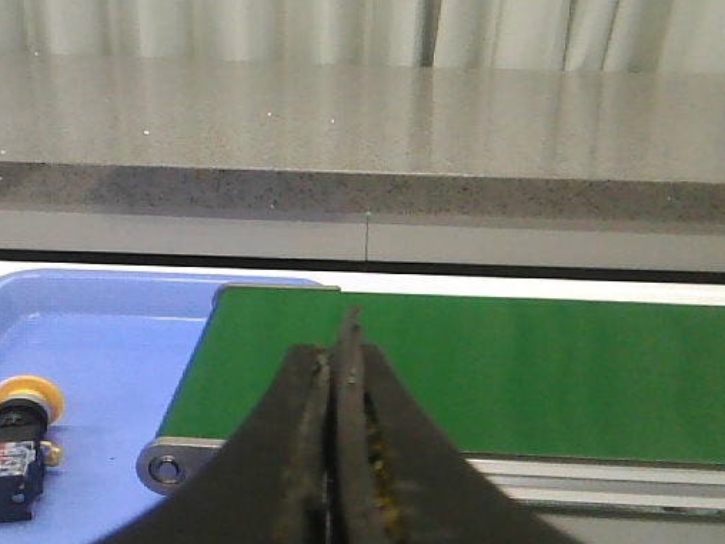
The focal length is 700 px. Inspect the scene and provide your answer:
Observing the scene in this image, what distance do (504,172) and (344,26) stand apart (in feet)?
2.071

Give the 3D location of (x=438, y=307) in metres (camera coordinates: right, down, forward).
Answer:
(0.046, 0.021, 0.428)

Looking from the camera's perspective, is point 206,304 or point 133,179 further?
point 133,179

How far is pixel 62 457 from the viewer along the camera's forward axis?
1.295ft

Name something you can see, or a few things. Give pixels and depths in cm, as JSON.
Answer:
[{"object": "button", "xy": [6, 447], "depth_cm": 35.3}, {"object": "green belt", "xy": [518, 369], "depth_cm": 37.2}, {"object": "blue tray", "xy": [93, 334], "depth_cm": 51.2}]

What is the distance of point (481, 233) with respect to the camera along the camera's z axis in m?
0.623

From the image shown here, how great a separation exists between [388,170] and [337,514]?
51.9cm

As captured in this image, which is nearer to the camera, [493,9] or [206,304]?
[206,304]

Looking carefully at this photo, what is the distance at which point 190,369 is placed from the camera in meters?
0.360

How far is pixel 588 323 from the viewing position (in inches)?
16.46

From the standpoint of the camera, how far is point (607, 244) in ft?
2.045

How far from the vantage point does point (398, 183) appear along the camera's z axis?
0.596 meters

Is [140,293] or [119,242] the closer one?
[140,293]

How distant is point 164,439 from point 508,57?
98.8 cm

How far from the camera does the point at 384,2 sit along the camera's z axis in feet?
3.645

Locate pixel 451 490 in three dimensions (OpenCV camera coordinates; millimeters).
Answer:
(9, 23, 76)

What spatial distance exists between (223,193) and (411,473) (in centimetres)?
54.3

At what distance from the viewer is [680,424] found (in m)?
0.335
